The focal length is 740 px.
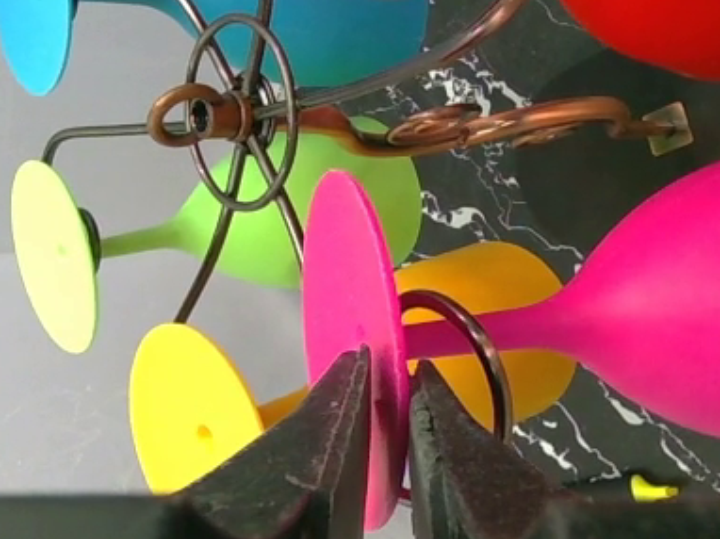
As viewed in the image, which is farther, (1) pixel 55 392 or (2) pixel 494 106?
(1) pixel 55 392

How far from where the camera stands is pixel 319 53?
32.7 cm

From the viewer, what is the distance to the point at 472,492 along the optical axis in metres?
0.08

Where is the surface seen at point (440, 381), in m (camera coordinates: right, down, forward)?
(0.014, 0.019, 0.127)

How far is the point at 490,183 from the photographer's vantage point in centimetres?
54.7

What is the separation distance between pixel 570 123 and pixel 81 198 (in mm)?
512

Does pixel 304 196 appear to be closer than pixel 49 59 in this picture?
No

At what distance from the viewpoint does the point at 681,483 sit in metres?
0.47

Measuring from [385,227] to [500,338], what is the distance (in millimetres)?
188

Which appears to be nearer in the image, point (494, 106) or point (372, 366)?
point (372, 366)

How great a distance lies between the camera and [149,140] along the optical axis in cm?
69.4

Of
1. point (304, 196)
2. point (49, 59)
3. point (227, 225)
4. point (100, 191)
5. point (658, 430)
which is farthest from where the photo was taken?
point (100, 191)

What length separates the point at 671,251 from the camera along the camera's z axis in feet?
0.54

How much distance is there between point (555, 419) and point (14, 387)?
40.6 centimetres

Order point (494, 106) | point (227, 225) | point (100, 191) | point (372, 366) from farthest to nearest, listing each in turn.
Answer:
point (100, 191), point (494, 106), point (227, 225), point (372, 366)

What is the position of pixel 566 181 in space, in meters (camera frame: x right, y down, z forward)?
(0.138, -0.058, 0.486)

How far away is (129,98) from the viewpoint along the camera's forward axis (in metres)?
0.65

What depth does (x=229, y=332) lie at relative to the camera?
69.5cm

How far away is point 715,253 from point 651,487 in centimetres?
36.5

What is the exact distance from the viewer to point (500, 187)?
0.54 meters

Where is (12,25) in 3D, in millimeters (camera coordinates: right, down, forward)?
(-133, -93, 289)

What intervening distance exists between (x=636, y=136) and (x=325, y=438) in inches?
13.74

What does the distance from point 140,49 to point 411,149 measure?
1.338 ft
